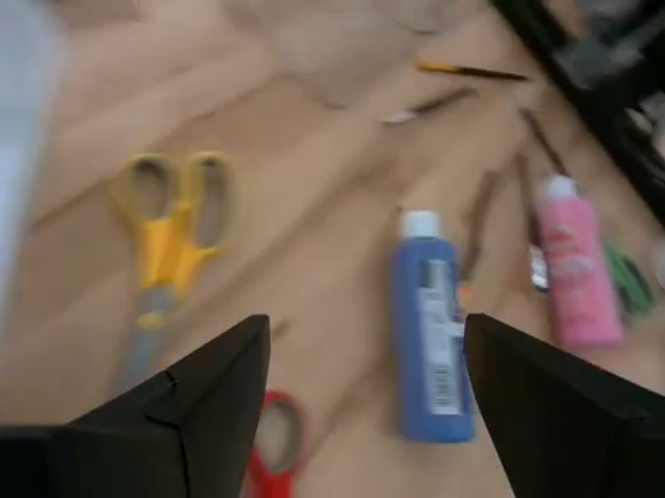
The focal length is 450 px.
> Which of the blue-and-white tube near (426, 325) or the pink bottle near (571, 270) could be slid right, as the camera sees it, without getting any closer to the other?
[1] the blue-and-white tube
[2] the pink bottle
2
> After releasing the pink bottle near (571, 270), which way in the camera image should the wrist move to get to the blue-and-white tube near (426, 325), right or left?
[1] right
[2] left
2
